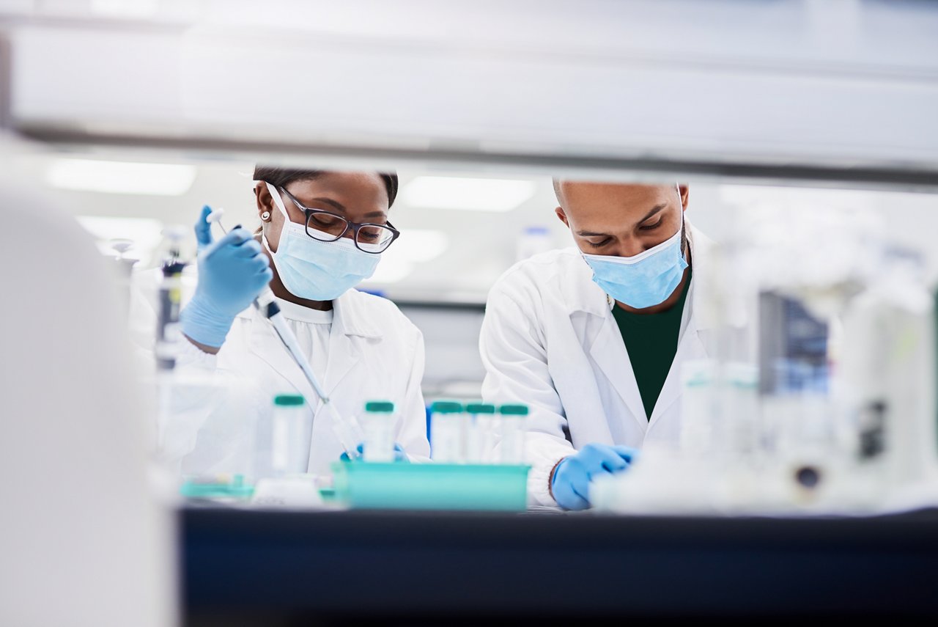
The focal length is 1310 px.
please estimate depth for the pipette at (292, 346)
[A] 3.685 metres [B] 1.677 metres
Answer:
B
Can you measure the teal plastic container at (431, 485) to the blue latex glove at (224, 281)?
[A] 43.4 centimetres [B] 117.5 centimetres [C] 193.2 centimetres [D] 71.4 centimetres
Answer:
A
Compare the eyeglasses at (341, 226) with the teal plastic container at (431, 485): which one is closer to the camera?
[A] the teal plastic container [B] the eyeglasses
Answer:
A
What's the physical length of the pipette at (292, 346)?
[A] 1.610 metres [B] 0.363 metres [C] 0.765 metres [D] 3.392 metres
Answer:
B
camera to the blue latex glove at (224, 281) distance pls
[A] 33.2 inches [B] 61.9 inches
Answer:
B
